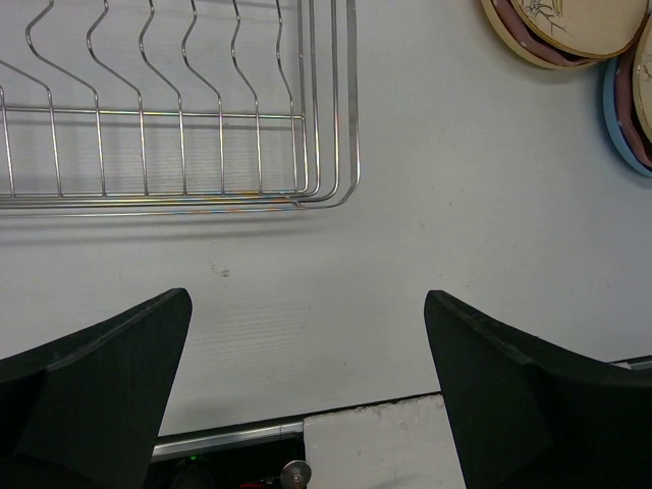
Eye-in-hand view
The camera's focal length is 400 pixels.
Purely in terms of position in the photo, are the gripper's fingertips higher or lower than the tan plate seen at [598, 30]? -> lower
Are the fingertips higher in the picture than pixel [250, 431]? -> yes
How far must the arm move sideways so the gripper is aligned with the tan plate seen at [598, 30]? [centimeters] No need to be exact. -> right 28
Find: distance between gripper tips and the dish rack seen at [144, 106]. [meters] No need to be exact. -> 0.26
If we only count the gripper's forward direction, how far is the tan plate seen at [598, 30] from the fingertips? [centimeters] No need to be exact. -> 34
